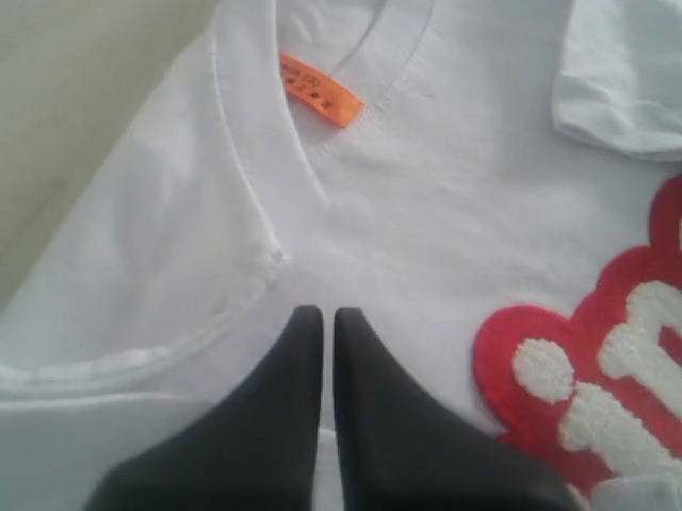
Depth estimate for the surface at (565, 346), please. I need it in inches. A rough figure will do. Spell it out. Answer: Six inches.
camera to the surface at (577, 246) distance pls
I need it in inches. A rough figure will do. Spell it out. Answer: Seven inches.
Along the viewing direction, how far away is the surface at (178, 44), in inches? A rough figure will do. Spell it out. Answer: Seven inches.
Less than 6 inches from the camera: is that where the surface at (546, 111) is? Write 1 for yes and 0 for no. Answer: 0
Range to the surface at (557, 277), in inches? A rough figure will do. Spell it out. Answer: Six inches.
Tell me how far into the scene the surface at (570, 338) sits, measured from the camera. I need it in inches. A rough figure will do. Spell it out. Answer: Six inches.
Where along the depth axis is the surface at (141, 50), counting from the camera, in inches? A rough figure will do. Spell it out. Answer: Seven inches.
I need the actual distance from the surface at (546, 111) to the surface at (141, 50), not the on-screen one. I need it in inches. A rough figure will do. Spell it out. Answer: Six inches.
